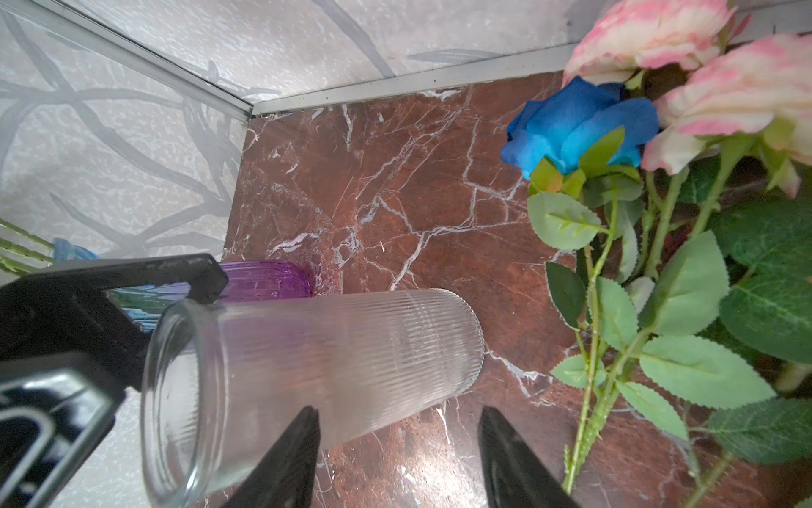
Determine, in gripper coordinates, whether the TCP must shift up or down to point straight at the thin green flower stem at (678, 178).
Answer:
up
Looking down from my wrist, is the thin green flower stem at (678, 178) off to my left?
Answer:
No.
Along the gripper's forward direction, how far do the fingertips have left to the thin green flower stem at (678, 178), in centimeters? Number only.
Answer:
9.7
